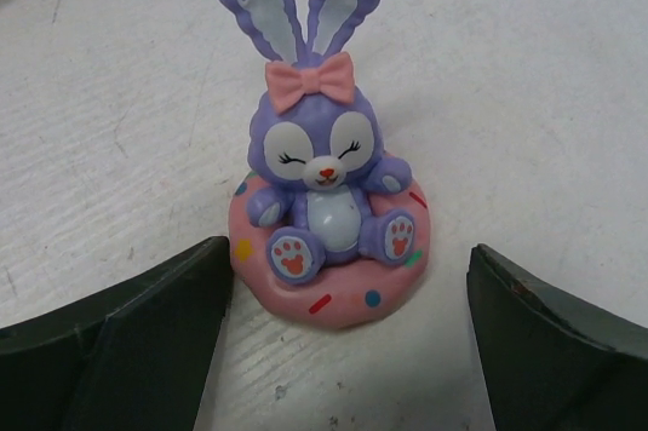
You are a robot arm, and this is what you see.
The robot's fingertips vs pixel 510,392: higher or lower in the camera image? higher
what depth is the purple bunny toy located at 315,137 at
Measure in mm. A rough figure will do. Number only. 121
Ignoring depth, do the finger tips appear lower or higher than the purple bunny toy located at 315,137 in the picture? lower
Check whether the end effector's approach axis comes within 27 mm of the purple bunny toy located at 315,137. nope
